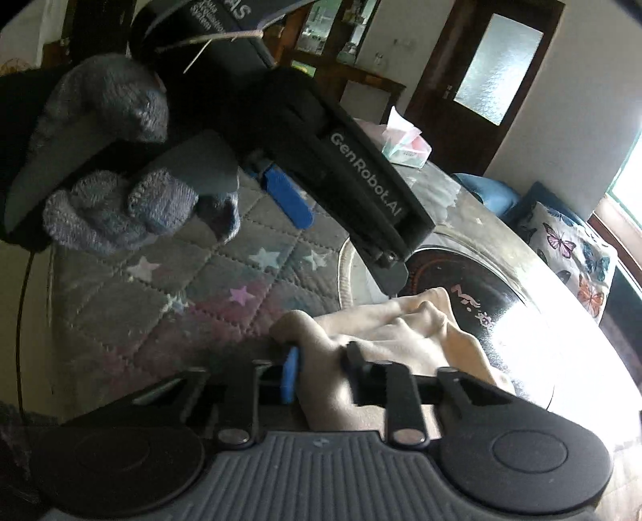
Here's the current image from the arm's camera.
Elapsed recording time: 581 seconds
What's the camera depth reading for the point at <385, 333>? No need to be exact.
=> 193 millimeters.
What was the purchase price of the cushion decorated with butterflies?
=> The price of the cushion cannot be determined from the photograph.
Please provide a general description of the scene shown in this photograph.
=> The photograph shows an indoor room in which black gripper devices are positioned over a table, with a beige cloth near the jaws. A hand in a grey knitted glove is visible on the left, and a quilted covering with star shapes lies beneath it. In the background there are a dark wooden door with a glass panel, a tissue pack, and a cushion with a butterfly pattern.
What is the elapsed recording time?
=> 581 seconds
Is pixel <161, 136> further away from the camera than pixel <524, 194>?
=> No.
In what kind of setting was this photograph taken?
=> A room inside a home
